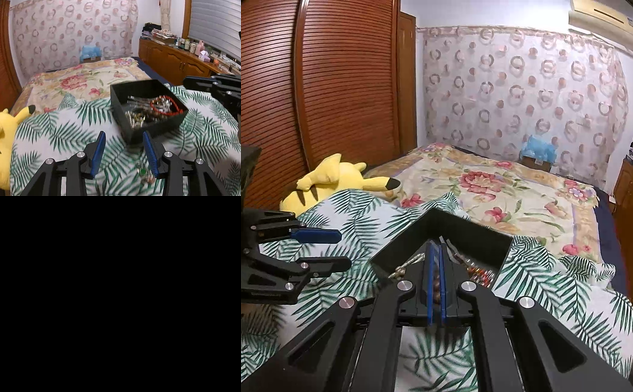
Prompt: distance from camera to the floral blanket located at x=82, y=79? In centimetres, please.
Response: 98 cm

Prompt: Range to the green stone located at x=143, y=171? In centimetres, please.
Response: 15 cm

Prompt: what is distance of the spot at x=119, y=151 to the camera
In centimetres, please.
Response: 18 cm

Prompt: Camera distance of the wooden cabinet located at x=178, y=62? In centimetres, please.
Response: 130 cm

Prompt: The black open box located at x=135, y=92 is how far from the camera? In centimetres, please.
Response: 27 cm

